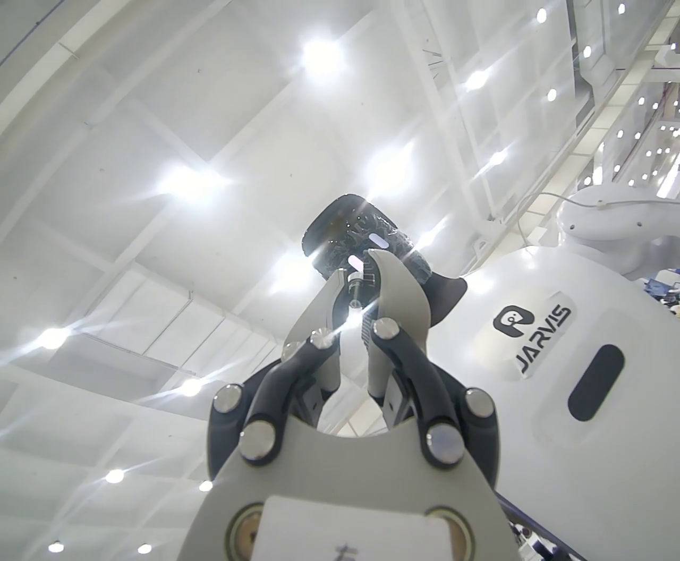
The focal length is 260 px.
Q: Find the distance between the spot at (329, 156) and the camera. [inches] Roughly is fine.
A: 143 inches or so.
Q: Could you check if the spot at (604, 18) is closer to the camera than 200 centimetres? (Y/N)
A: N
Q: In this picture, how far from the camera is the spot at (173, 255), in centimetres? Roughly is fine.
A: Close to 354 centimetres.
